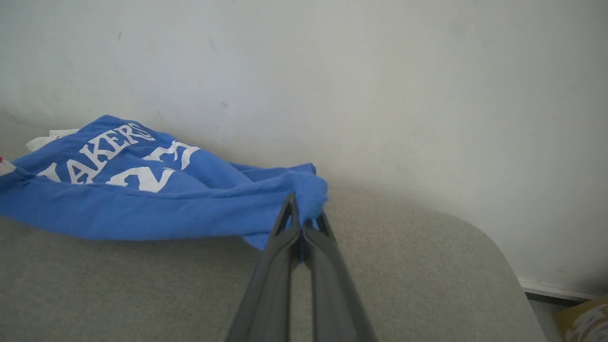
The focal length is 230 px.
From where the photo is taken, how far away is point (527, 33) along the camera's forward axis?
25.1cm

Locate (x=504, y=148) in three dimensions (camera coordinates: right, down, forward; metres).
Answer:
(0.308, -0.032, 0.349)

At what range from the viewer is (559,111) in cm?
29.9

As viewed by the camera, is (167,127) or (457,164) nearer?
(457,164)

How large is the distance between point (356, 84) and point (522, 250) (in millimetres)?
529

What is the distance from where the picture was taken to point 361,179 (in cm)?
43.8

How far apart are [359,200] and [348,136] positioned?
11.6 cm

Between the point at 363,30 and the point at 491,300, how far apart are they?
0.336 m

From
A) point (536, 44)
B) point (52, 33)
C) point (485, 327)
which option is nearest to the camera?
point (485, 327)

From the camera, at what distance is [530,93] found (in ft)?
0.956

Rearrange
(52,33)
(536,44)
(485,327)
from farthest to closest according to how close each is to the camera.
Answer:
(52,33), (536,44), (485,327)

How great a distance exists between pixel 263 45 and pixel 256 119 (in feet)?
0.392

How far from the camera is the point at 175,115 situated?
0.418 meters

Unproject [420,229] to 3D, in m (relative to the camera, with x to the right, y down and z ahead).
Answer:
(0.149, 0.076, 0.295)

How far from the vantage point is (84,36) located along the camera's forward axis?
34.6 centimetres

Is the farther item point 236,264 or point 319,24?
point 319,24

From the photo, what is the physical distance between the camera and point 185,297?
7.62 inches

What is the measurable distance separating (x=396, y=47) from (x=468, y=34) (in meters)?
0.080

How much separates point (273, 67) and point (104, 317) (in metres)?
0.324

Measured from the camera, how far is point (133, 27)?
326 millimetres

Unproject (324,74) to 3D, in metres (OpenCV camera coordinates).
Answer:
(0.029, -0.133, 0.326)

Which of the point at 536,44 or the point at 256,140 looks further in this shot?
the point at 256,140

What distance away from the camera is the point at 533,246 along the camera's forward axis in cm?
47.9
